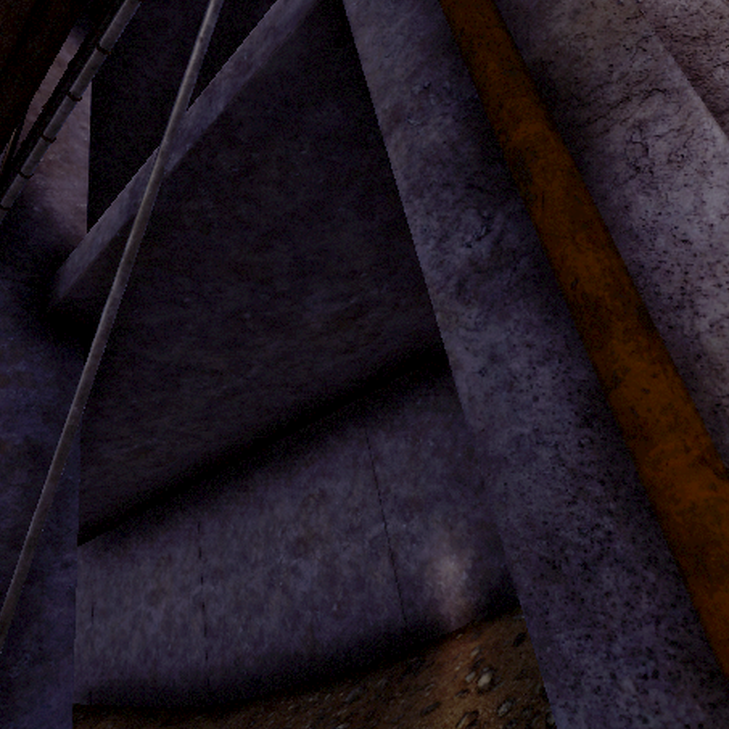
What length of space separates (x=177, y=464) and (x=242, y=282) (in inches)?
190

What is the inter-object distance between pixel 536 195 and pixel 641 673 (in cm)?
74

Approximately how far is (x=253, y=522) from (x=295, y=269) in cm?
518

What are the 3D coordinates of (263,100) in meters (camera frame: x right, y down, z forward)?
(-0.52, -1.36, 2.65)

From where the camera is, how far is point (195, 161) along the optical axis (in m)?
2.92

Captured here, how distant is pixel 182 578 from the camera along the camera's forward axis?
899 cm

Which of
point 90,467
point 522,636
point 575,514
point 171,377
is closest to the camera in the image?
point 575,514

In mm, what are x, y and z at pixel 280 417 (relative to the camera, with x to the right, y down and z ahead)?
(-1112, 708, 7013)

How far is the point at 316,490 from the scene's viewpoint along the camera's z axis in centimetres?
721

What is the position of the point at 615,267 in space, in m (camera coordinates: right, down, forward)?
(0.35, -0.14, 0.70)

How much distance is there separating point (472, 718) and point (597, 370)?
3678mm

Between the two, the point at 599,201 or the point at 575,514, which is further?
the point at 599,201

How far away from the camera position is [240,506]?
8279 millimetres

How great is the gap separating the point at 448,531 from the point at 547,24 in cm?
533

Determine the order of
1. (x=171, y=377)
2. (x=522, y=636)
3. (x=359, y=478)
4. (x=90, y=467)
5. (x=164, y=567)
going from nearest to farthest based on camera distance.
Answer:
(x=522, y=636), (x=171, y=377), (x=359, y=478), (x=90, y=467), (x=164, y=567)

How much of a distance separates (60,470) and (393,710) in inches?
143

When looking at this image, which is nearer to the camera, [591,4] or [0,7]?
[591,4]

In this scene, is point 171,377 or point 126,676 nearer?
point 171,377

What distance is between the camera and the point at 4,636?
221 cm

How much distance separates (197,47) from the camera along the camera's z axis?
6.40 feet

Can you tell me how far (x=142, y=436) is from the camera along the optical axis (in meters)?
6.63

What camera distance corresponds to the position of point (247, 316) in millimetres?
4519

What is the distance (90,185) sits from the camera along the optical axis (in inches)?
312
